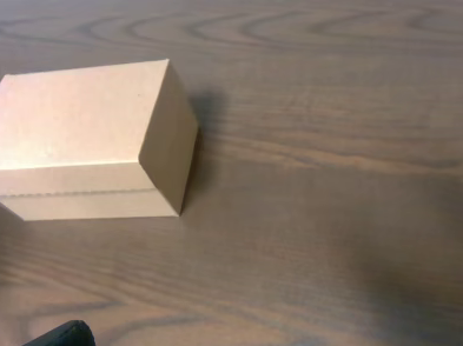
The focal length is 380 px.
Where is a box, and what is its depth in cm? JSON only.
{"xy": [75, 151], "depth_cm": 33.4}
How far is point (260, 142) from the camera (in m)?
0.45
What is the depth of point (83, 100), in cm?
37.0
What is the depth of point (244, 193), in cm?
41.2
